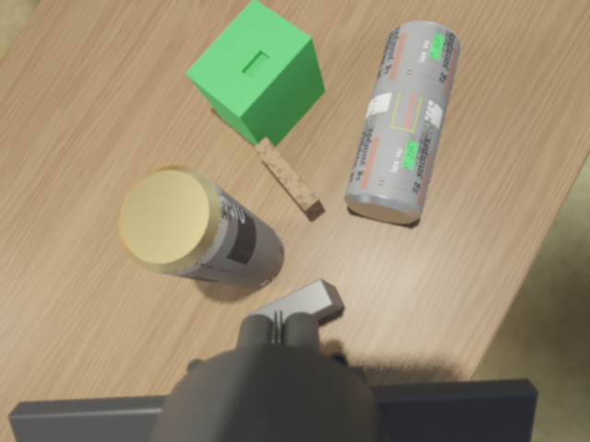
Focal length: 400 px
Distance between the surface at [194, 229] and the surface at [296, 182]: 115 millimetres
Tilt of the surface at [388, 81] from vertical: 56°
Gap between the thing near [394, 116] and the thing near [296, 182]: 16 millimetres
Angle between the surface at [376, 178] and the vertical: 77°
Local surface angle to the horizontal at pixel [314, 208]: 89°
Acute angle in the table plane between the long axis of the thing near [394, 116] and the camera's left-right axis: 74°
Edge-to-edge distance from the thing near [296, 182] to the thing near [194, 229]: 27 millimetres
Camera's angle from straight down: 18°
